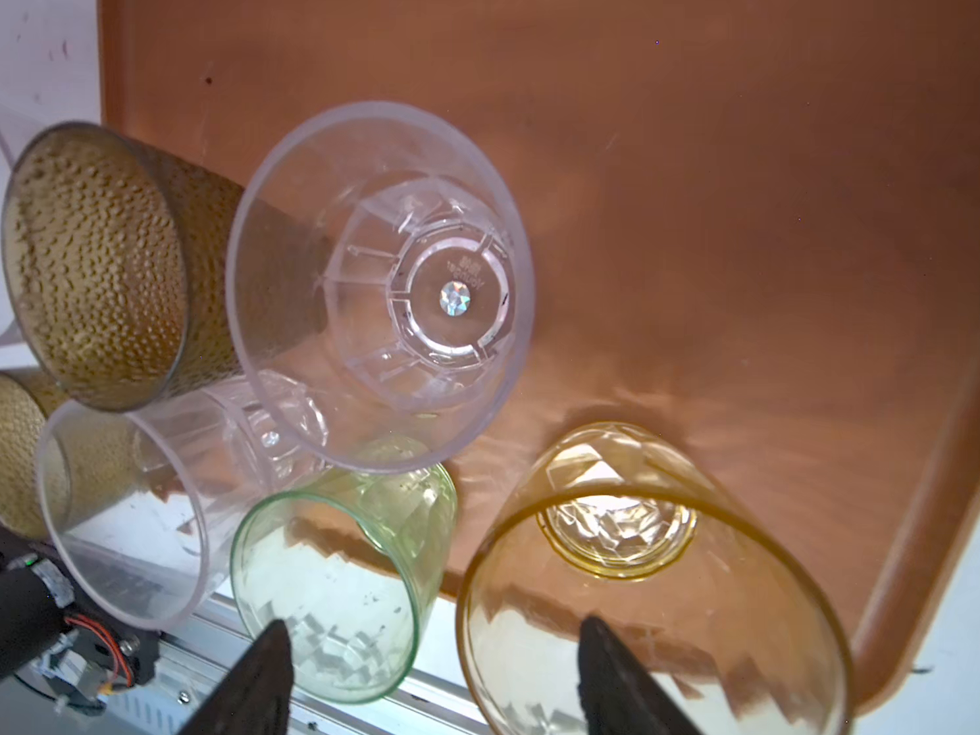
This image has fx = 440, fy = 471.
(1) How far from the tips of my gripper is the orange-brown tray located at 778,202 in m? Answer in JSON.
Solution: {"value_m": 0.17}
